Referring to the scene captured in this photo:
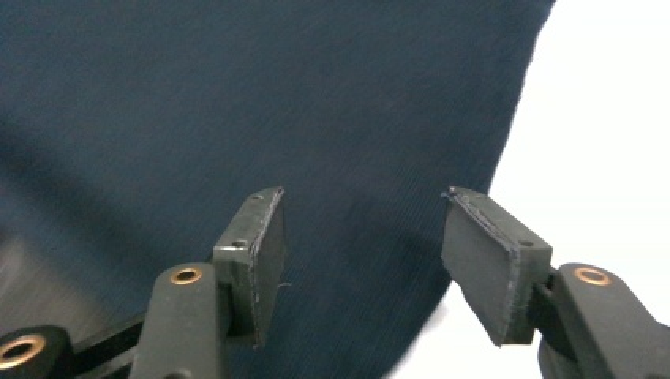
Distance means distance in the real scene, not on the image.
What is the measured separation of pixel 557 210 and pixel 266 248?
13.2cm

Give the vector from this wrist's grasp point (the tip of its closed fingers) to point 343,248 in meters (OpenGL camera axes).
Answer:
(-0.005, -0.017, -0.039)

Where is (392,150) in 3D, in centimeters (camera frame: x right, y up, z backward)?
(3.0, 2.0, -17.2)

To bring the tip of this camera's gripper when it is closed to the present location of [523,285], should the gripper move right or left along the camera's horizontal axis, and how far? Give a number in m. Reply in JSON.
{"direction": "right", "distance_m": 0.030}

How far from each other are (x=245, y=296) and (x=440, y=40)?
0.183 m

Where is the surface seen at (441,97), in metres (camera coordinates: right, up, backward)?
(0.058, 0.050, -0.183)

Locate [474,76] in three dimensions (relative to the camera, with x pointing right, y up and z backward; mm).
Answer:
(76, 62, -185)

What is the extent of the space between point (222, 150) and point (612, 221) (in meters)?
0.180

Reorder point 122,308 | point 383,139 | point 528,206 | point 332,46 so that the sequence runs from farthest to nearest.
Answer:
point 332,46 → point 383,139 → point 528,206 → point 122,308

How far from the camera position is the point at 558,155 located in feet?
0.516

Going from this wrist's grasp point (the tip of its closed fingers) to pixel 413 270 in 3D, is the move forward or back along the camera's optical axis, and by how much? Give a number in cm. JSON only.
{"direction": "forward", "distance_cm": 3.1}

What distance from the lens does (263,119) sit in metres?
0.183

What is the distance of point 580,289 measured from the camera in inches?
2.41

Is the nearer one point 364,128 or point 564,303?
point 564,303

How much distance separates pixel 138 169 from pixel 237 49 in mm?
91

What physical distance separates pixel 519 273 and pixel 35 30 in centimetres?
29.9

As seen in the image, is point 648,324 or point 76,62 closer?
point 648,324

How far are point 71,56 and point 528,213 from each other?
0.273 metres

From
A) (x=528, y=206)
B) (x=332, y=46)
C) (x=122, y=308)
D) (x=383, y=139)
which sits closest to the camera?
(x=122, y=308)

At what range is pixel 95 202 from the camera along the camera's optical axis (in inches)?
6.48

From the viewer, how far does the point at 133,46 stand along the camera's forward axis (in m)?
0.213

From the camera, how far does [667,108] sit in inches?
6.21

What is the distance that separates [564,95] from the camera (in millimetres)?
169

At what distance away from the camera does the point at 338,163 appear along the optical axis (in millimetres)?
170

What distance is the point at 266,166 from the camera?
0.171 m

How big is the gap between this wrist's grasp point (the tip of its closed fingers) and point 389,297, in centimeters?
4.4

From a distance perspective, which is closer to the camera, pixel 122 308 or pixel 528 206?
pixel 122 308
